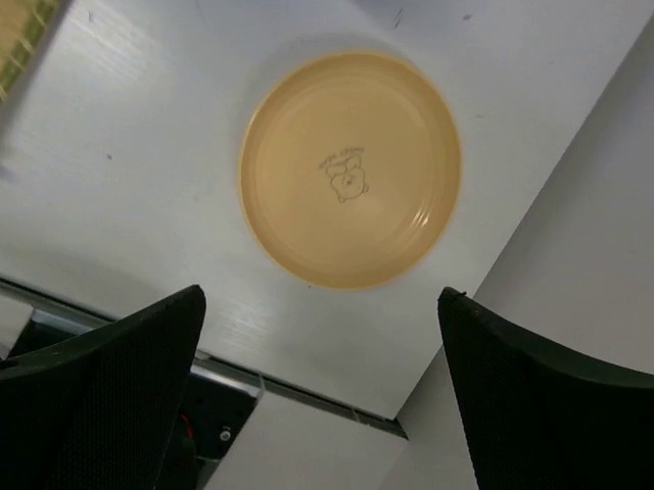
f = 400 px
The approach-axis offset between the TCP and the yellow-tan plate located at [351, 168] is 193 millimeters.
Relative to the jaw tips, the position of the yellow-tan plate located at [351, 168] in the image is higher.
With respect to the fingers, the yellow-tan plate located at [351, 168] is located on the right.
